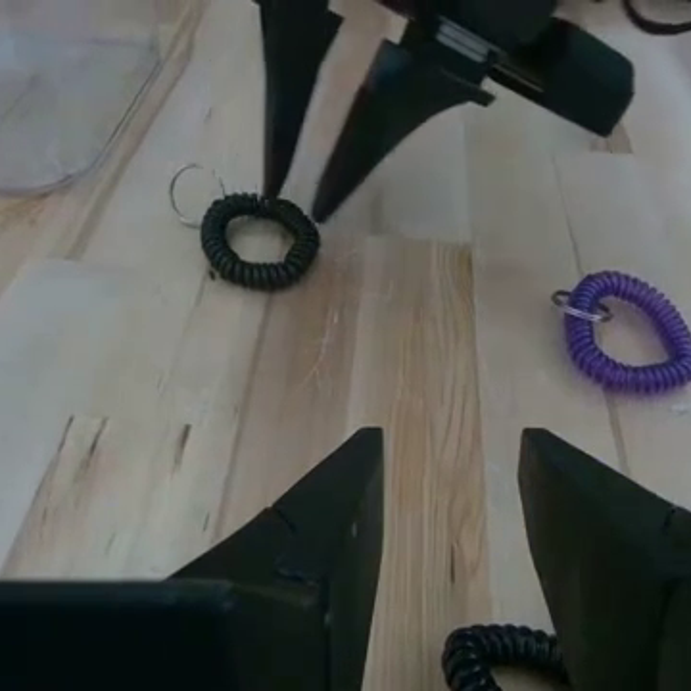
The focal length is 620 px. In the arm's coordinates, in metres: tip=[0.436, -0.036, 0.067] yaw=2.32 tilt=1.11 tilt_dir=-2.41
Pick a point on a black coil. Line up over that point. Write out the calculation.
Black coil: at (269, 277)
Going straight down, the gripper lands at: (434, 618)
Gap right in the picture ≈ -0.057 m
Gap up in the picture ≈ 0.120 m
Picture right, in the arm's axes = (cos(yaw), sin(yaw)) = (cos(2.32), sin(2.32)) = (-0.681, 0.732)
Picture up, in the arm's axes = (-sin(yaw), cos(yaw)) = (-0.732, -0.681)
Move = gap right · picture right + gap up · picture up = -0.057 · (-0.681, 0.732) + 0.120 · (-0.732, -0.681) = (-0.049, -0.123) m
Goal = tip + move = (0.436, -0.036) + (-0.049, -0.123) = (0.387, -0.159) m
Distance to move = √((-0.049)² + (-0.123)²) = 0.132 m
Lined up before moving (within 0.02 m)? 0.132 ≥ 0.02, so no
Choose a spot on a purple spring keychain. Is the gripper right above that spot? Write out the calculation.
Purple spring keychain: at (622, 377)
Going straight down, the gripper lands at: (434, 618)
Gap right in the picture ≈ 0.067 m
Gap up in the picture ≈ 0.078 m
Picture right, in the arm's axes = (cos(yaw), sin(yaw)) = (cos(2.32), sin(2.32)) = (-0.681, 0.732)
Picture up, in the arm's axes = (-sin(yaw), cos(yaw)) = (-0.732, -0.681)
Move = gap right · picture right + gap up · picture up = 0.067 · (-0.681, 0.732) + 0.078 · (-0.732, -0.681) = (-0.103, -0.004) m
Goal = tip + move = (0.436, -0.036) + (-0.103, -0.004) = (0.333, -0.040) m
Distance to move = √((-0.103)² + (-0.004)²) = 0.103 m
Lined up (within 0.02 m)? 0.103 ≥ 0.02, so no
